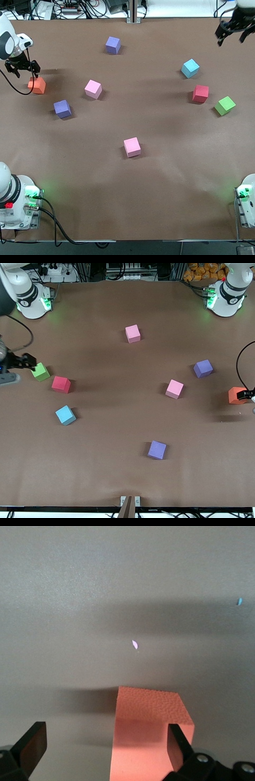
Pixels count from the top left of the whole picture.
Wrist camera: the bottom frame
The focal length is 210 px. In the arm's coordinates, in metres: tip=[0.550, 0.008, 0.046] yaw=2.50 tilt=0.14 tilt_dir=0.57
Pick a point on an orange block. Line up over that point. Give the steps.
Orange block: at (150, 730)
Where the gripper would land: (112, 704)
Error right in the picture ~ 0.034 m
Error up in the picture ~ 0.007 m, after correcting for the viewing angle (in raw pixels, the point is below the landing spot)
Picture right, in the arm's axes = (cos(yaw), sin(yaw)) = (cos(2.50), sin(2.50)) = (-0.801, 0.598)
Picture up, in the arm's axes = (-sin(yaw), cos(yaw)) = (-0.598, -0.801)
Move = error right * picture right + error up * picture up = 0.034 * (-0.801, 0.598) + 0.007 * (-0.598, -0.801) = (-0.031, 0.015) m
New position = tip + move = (0.550, 0.008) + (-0.031, 0.015) = (0.519, 0.023) m
Length of the move = sqrt((-0.031)**2 + 0.015**2) = 0.034 m
Lined up before moving (within 0.02 m)? 0.034 >= 0.02, so no
